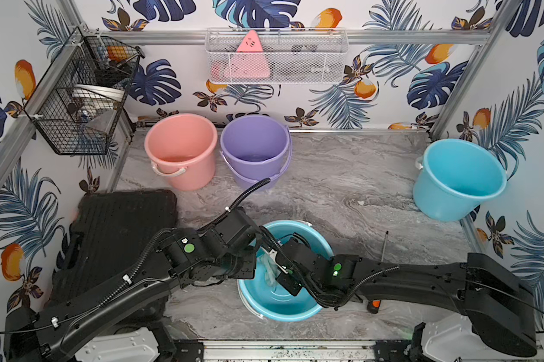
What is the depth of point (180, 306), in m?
0.843
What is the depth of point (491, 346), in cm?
47.4
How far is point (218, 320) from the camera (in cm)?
82.3
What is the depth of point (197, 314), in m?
0.827
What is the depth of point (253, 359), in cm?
77.1
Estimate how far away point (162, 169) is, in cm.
99.5
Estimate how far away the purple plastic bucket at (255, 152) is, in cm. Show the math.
Physical size ≈ 21.2 cm
Edge pixels: (219, 152), (291, 152)
Size in the image = 291 - 219 = 72 px
Focal length ≈ 320 px
Depth = focal length · physical size / size in the image = 320 · 21.2 / 72 = 94.2 cm
